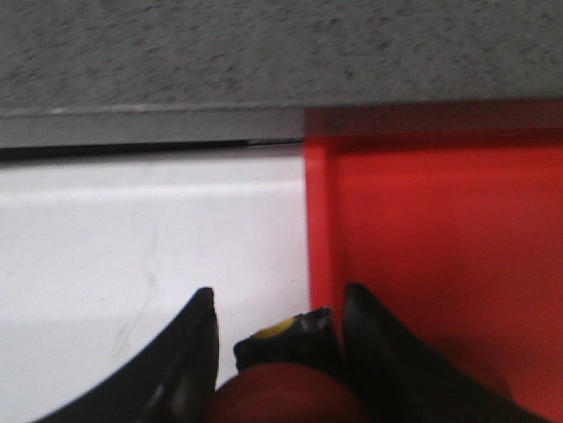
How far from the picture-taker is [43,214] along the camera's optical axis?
0.982 feet

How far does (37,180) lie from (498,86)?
294 millimetres

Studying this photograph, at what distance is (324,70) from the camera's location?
0.715ft

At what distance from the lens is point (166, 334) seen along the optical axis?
0.089 metres

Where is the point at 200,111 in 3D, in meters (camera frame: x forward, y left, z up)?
(0.215, 0.039, 0.044)

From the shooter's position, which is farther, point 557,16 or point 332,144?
point 332,144

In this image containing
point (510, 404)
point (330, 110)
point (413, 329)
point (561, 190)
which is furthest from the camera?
point (561, 190)

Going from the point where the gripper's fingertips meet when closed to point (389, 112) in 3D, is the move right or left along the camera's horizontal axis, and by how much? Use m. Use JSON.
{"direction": "right", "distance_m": 0.053}

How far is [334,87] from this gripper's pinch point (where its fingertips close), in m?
0.135

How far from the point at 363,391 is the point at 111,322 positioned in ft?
0.740

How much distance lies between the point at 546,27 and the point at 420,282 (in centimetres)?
16.0

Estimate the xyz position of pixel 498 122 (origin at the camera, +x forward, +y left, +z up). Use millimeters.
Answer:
(236, -119, 43)

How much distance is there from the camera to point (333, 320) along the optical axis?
11.2 cm

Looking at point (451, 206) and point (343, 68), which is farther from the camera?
point (451, 206)

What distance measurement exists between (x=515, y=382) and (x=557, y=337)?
0.130 feet

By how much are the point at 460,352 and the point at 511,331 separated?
3.5 centimetres

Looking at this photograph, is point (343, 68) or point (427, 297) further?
point (427, 297)

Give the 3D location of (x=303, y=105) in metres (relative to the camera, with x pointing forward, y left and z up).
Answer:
(0.214, -0.012, 0.047)

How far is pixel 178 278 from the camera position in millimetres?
286

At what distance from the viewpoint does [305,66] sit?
0.717 feet

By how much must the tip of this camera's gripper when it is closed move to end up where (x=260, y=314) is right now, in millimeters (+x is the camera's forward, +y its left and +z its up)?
(163, 14, -41)

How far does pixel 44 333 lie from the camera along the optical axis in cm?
27.8

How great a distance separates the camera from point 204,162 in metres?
0.308

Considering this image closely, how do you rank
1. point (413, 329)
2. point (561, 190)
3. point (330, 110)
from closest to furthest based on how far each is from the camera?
point (330, 110), point (413, 329), point (561, 190)

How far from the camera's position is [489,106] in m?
0.219

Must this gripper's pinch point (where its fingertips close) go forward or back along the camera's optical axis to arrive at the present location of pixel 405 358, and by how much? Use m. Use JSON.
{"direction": "back", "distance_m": 0.038}

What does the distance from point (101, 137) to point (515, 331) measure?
10.84 inches
